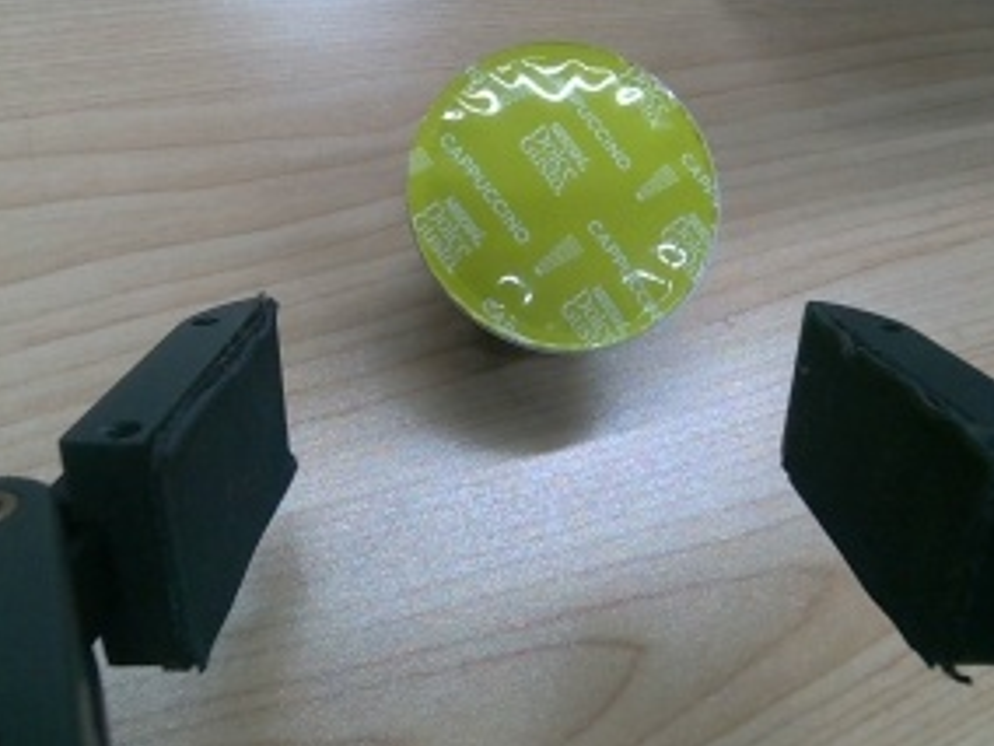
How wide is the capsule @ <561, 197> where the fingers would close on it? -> Around 5.2 cm.
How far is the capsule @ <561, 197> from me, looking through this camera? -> Around 12.3 cm.
